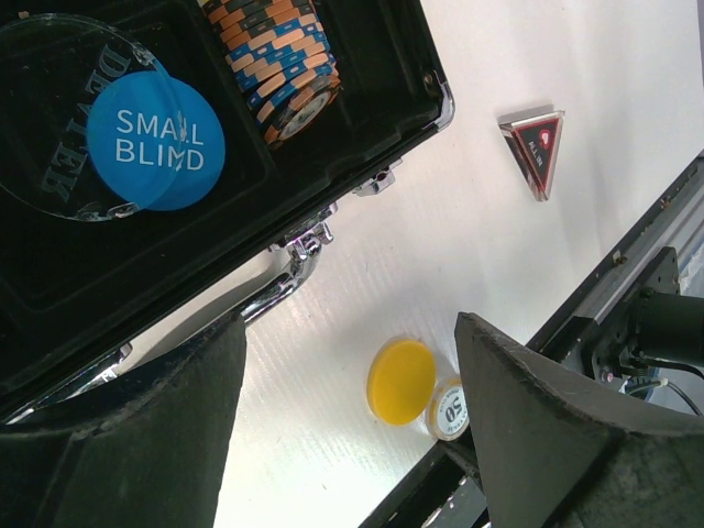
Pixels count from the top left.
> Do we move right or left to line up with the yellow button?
My answer: right.
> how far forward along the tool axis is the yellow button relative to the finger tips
3.9 cm.
